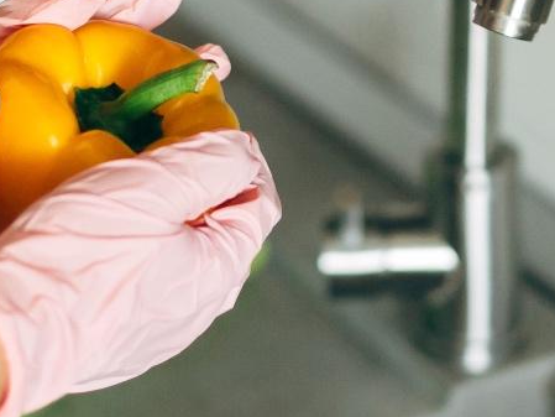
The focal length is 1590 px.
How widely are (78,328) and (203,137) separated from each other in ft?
0.33

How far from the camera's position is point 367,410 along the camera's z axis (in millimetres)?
969

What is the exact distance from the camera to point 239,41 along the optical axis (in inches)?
53.2

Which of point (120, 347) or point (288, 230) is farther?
point (288, 230)

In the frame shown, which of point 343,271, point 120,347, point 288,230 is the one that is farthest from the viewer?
point 288,230

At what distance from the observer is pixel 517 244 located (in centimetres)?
96

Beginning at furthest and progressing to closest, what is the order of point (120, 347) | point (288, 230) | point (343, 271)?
point (288, 230)
point (343, 271)
point (120, 347)

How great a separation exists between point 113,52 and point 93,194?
5.6 inches

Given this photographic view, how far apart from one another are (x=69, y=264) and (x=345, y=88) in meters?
0.65

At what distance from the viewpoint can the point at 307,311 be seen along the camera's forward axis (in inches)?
42.5

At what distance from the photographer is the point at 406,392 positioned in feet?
3.24

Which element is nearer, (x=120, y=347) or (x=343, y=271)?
(x=120, y=347)

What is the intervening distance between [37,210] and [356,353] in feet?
1.45

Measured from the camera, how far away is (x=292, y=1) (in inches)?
53.4

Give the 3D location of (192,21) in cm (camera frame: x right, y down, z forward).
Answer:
(-7, -16, 139)

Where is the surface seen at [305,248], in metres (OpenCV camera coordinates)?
(0.02, 0.03, 1.11)

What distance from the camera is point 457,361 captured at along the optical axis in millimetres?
975

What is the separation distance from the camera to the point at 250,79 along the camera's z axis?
131 cm

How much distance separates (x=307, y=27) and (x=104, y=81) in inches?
23.2

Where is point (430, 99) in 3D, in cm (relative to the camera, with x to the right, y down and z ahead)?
(12, -8, 121)

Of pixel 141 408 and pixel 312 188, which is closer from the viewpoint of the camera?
pixel 141 408

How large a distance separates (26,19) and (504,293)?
1.20ft

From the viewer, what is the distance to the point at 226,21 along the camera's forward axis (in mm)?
1371
